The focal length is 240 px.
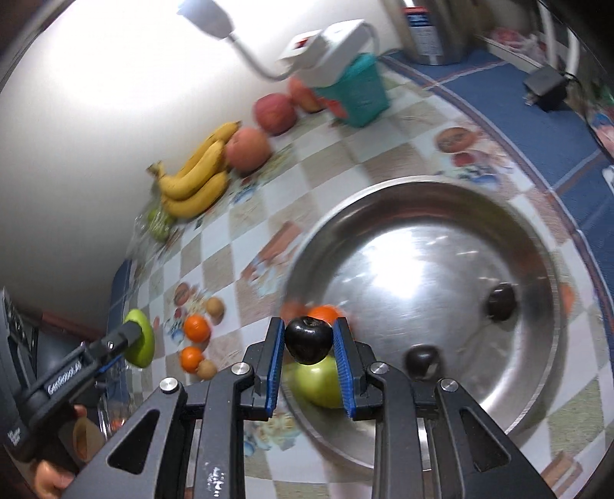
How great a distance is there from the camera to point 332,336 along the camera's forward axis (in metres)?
0.12

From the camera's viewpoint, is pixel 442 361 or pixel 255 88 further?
pixel 255 88

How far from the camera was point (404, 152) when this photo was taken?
0.728 feet

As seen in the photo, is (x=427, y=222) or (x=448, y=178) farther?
(x=427, y=222)

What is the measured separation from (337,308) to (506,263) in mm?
153

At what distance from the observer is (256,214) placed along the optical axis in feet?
1.01

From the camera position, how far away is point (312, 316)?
18.1 cm

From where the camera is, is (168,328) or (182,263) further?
(182,263)

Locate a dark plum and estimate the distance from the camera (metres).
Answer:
(309,339), 0.112 metres

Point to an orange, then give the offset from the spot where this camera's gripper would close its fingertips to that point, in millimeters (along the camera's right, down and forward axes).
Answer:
(325, 312), offset (14, 1, 49)

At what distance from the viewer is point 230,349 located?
0.845 feet

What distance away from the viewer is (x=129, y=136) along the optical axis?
1.129ft

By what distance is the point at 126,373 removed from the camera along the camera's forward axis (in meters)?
0.41

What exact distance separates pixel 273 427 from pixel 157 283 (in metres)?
0.37

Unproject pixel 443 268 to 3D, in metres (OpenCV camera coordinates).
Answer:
(0.112, 0.004, 0.169)

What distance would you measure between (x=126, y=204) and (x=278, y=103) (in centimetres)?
47.8

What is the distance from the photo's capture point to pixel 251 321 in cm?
25.5

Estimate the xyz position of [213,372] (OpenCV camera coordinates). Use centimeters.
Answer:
(-11.1, 13.0, 24.7)

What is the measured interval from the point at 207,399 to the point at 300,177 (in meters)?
0.28

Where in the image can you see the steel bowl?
[537,346]
